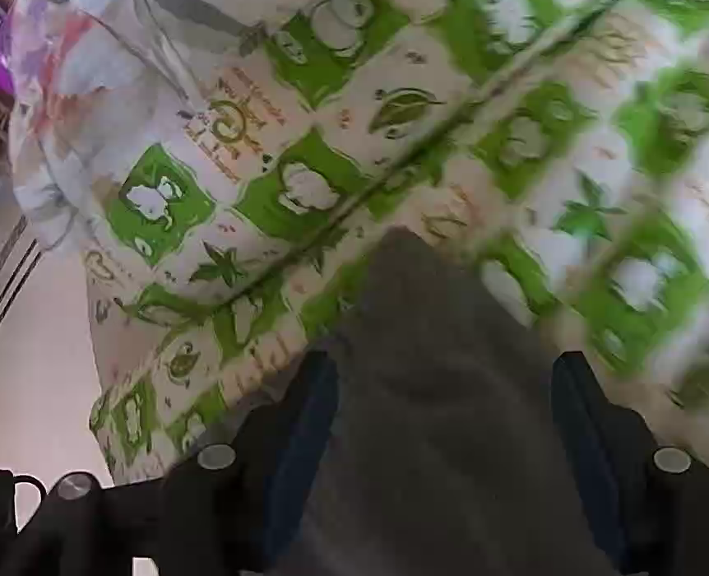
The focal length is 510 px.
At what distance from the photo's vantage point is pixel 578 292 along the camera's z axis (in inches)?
5.92

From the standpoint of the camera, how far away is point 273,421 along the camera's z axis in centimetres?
9.6

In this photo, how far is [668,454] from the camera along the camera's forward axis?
72 mm

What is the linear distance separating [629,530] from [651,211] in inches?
4.41

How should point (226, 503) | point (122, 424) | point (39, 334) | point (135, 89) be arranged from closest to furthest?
point (226, 503), point (135, 89), point (122, 424), point (39, 334)

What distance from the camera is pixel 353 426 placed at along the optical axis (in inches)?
6.95

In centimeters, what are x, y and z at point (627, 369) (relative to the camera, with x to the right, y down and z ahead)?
(8.2, 2.7, 13.7)

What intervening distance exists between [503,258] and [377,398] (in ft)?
0.21

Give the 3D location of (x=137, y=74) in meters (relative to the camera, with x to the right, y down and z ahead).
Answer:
(-0.071, -0.064, 0.139)

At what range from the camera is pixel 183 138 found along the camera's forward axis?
167mm

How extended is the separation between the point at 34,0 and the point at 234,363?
0.17m

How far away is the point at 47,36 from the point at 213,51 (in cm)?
6.2

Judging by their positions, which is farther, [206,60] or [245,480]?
[206,60]

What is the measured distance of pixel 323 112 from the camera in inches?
6.49

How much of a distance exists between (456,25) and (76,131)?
132 mm

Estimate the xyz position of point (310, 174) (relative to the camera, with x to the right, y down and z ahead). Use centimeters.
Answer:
(-1.7, -4.1, 18.1)

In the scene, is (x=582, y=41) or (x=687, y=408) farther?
(x=582, y=41)

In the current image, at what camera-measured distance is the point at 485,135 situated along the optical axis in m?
0.18

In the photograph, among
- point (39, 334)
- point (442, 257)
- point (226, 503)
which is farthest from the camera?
point (39, 334)

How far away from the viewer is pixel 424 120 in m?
0.17

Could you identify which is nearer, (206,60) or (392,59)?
(206,60)

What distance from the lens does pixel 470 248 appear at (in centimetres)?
17.3

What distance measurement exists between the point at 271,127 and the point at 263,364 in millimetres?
98
